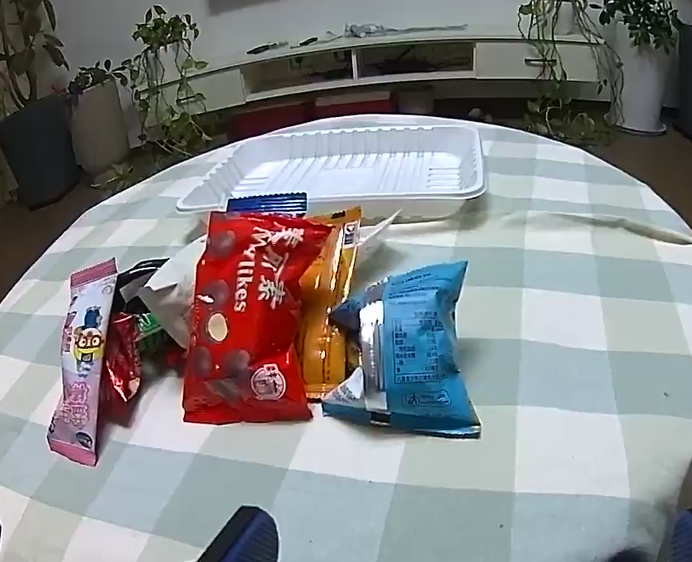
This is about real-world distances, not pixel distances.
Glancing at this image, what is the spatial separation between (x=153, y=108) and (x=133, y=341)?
6.675 ft

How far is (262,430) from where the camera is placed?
0.824ft

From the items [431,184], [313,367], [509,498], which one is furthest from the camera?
[431,184]

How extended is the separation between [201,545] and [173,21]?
2.25m

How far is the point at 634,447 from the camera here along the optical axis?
0.19 m

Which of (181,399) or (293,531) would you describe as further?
(181,399)

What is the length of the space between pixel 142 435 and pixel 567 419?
0.23 metres

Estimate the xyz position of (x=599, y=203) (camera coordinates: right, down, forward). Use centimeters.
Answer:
(21.1, -7.3, 39.3)

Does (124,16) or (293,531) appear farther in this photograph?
(124,16)

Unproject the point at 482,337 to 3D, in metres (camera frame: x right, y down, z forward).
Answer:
(0.077, 0.032, 0.278)

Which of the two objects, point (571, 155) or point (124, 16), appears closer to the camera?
point (571, 155)

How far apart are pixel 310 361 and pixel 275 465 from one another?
0.06 m

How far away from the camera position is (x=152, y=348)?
0.30 meters

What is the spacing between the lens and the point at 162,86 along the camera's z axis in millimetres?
1978

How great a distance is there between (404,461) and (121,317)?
192 millimetres

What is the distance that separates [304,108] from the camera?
7.110ft

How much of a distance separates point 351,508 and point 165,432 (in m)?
0.12

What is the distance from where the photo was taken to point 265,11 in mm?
2098

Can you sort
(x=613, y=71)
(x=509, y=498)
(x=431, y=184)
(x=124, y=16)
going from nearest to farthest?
1. (x=509, y=498)
2. (x=431, y=184)
3. (x=613, y=71)
4. (x=124, y=16)

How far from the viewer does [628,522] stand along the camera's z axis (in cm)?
16.6

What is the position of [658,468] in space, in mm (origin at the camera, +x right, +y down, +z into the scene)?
(137, 82, 182)

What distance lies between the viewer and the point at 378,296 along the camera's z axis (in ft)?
0.78

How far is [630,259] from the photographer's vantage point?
320 millimetres
